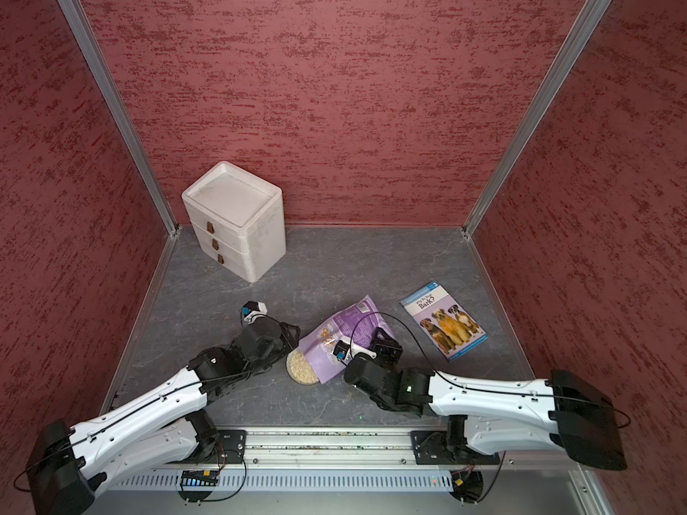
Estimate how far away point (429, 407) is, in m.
0.544
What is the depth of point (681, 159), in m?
0.562
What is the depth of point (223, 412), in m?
0.806
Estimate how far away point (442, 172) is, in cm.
107.7
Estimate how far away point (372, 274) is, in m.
1.091
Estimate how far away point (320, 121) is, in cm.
92.7
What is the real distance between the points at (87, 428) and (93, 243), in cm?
53.3
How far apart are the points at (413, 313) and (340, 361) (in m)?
0.396
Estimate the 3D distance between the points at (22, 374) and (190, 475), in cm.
41.9
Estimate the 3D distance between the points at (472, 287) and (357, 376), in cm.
67.1
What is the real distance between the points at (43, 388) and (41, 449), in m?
0.327
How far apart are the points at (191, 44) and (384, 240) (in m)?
0.862
